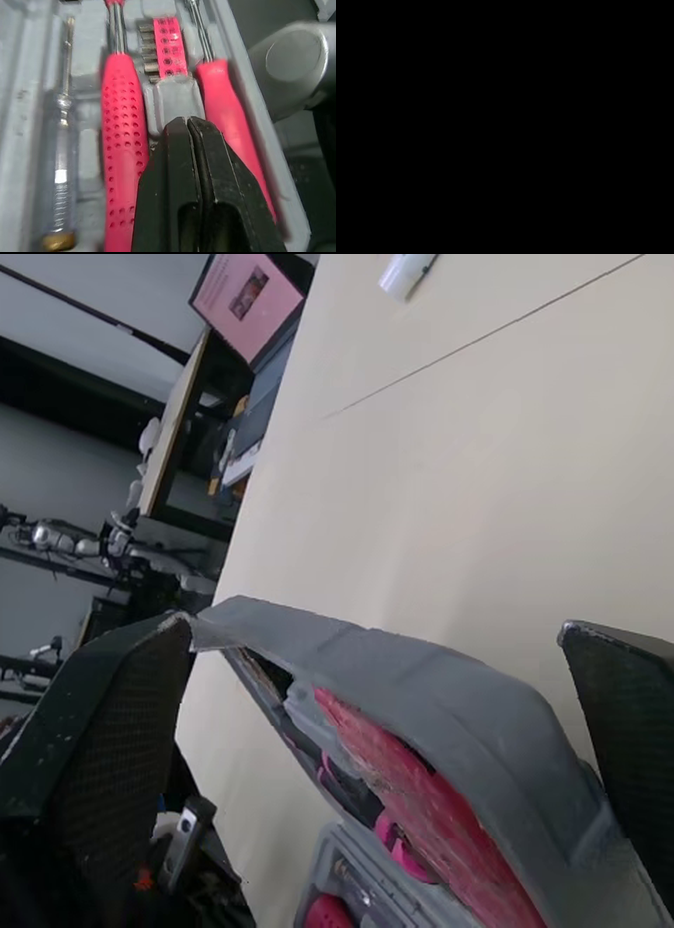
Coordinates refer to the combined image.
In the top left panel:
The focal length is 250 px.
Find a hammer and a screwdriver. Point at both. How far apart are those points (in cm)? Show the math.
Hammer: at (120, 125), depth ≈ 12.0 cm
Screwdriver: at (228, 106), depth ≈ 12.5 cm
Offset across the image ≈ 5.4 cm
Depth offset = 12.5 - 12.0 = 0.5 cm
Straight-line distance = sqrt(offset across the image^2 + depth offset^2) = sqrt(5.4^2 + 0.5^2) = 5.4 cm
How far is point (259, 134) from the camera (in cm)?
11.9
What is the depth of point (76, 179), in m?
0.12
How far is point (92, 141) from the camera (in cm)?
12.5
